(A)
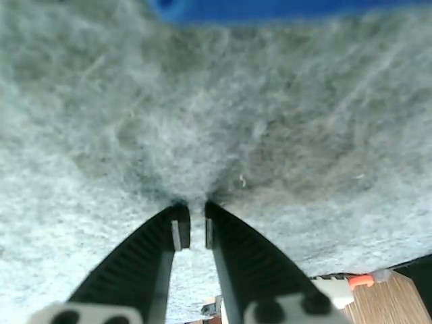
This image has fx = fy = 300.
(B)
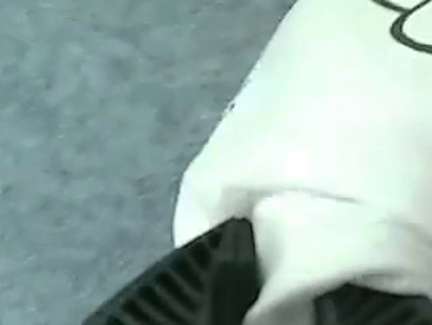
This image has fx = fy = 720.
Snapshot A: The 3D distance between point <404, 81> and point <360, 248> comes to 152mm.
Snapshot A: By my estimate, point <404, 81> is 67mm from the camera.
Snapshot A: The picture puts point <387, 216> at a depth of 144mm.
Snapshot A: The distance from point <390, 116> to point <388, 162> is 26mm.
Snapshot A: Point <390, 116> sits 76mm from the camera.
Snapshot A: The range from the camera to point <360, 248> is 191mm.
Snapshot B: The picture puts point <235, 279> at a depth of 120mm.
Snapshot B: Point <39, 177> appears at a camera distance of 315mm.
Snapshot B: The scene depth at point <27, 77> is 317mm.
